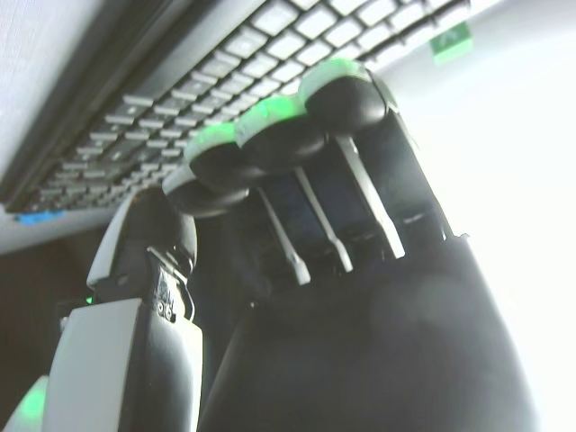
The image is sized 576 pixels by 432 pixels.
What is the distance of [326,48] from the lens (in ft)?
0.543

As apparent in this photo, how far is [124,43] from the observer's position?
131 millimetres

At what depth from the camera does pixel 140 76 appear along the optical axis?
0.479 ft

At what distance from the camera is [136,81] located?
0.488 feet
